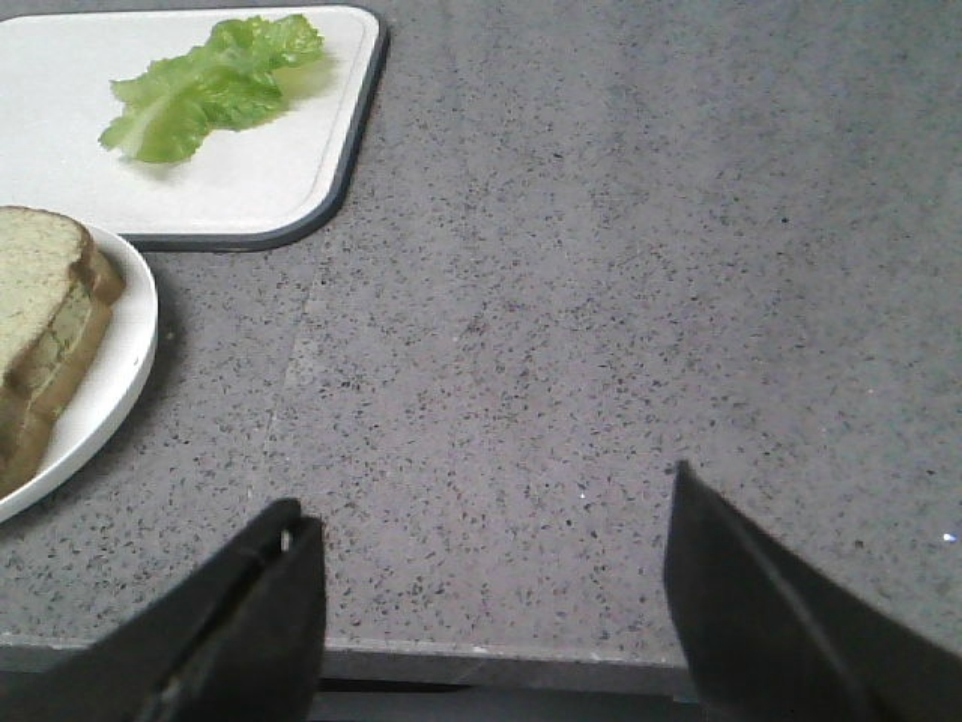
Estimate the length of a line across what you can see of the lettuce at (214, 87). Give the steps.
True span ≈ 14.6 cm
Opposite edges: (106, 147), (317, 31)
Span in the image = sqrt((317 - 106)^2 + (147 - 31)^2) = 241 px
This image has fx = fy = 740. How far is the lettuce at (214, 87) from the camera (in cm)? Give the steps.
Depth = focal length * true span / span in the image = 740 * 14.6 / 241 = 44.8 cm
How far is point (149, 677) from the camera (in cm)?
6.9
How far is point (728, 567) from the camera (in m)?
0.09
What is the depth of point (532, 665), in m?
0.25
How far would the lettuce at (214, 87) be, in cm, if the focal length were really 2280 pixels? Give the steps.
Depth = focal length * true span / span in the image = 2280 * 14.6 / 241 = 138.1 cm
